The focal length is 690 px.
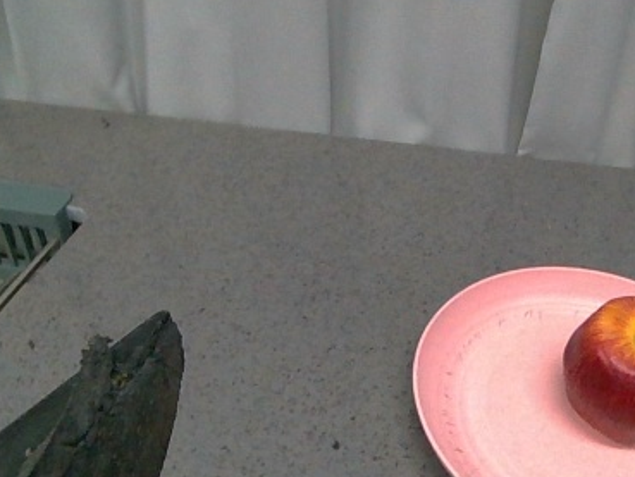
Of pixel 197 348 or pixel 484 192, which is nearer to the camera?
pixel 197 348

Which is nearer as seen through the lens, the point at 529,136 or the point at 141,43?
the point at 529,136

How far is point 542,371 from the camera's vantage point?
0.452 metres

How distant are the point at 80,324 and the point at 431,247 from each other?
0.277 metres

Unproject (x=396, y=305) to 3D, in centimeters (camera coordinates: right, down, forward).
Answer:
(6.1, 5.0, 51.9)

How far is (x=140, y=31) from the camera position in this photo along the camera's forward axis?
0.733 metres

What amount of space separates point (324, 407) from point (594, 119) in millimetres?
416

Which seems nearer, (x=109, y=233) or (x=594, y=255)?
(x=594, y=255)

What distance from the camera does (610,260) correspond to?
1.831ft

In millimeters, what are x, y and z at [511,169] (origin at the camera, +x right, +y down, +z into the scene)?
(198, -70, 681)

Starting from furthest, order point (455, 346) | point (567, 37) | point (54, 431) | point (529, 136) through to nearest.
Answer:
point (529, 136), point (567, 37), point (455, 346), point (54, 431)

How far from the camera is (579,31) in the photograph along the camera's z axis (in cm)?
60.0

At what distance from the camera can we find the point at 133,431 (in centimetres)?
8.7

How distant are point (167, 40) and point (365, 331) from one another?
400mm

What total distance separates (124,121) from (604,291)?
528 millimetres

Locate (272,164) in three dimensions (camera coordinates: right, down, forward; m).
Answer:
(-0.043, -0.074, 0.688)

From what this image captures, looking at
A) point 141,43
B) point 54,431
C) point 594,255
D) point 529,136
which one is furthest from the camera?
point 141,43

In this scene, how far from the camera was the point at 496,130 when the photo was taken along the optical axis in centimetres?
68.7

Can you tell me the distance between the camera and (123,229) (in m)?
0.608

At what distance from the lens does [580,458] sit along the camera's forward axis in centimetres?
39.7

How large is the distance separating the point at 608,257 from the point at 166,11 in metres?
0.489

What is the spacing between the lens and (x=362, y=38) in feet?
2.218

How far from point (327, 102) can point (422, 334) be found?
34.2 centimetres
